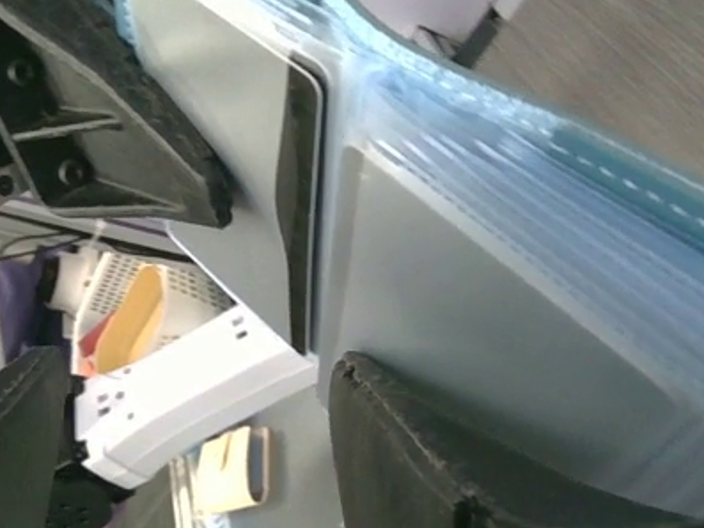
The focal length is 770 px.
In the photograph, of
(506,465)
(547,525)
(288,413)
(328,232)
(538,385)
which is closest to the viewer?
(547,525)

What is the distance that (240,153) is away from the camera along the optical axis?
5.86 inches

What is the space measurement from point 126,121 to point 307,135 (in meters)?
0.055

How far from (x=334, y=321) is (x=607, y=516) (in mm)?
87

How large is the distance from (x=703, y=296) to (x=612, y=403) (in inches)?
0.80

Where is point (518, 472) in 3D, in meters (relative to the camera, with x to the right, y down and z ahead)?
(0.018, 0.023, 0.090)

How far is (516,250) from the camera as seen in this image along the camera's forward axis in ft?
0.363

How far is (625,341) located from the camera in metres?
0.105

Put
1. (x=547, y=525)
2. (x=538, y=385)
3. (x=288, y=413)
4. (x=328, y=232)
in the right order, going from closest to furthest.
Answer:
(x=547, y=525), (x=538, y=385), (x=328, y=232), (x=288, y=413)

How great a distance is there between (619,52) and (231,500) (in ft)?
1.693

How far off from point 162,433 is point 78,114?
0.299 meters

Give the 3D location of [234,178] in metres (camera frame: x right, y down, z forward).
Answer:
(-0.024, -0.018, 0.156)

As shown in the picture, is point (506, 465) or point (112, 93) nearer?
point (506, 465)

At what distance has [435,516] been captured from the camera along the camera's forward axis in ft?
0.274

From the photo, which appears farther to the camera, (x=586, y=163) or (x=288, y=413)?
(x=288, y=413)

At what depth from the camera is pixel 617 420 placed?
0.366 feet

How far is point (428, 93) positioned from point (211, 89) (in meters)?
0.050

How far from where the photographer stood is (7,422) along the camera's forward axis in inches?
3.91

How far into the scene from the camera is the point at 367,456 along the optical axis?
116mm

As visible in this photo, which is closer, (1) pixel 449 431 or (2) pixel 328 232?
(1) pixel 449 431

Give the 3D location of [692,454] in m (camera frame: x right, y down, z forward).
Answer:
(0.042, 0.024, 0.105)

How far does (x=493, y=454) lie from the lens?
0.316ft

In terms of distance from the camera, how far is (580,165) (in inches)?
4.01
